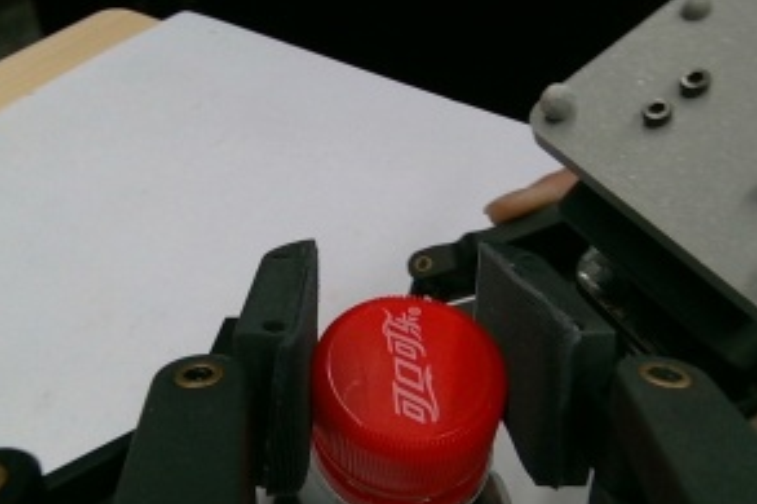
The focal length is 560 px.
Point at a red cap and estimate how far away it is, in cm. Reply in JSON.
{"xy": [409, 383], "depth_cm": 9.1}
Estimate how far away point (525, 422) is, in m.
0.092
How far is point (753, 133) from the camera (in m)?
0.091
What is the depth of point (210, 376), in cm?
7.5
